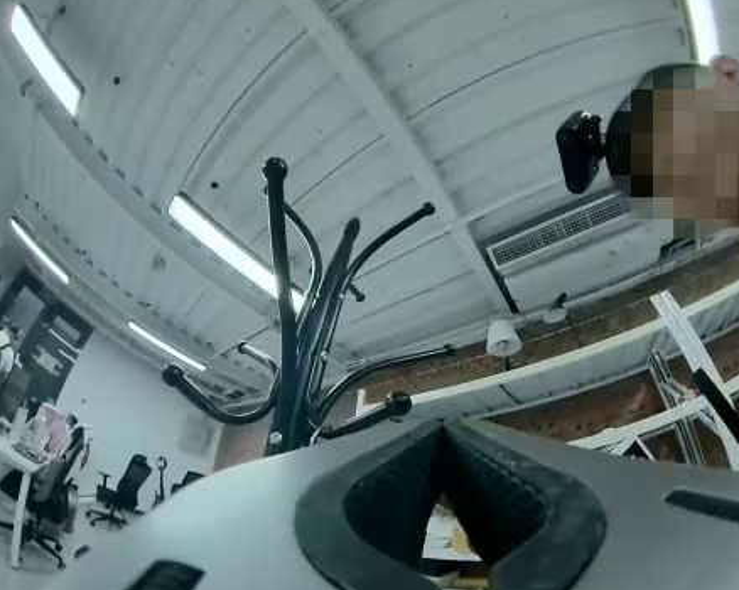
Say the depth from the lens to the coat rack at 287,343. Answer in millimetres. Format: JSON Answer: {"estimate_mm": 252}
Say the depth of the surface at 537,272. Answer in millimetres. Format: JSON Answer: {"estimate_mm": 1480}
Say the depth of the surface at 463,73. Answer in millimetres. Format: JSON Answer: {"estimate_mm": 1017}
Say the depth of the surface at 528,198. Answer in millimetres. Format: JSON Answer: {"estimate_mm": 1433}
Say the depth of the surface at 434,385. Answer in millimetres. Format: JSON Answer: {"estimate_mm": 2198}
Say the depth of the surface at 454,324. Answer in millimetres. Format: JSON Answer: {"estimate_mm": 2535}
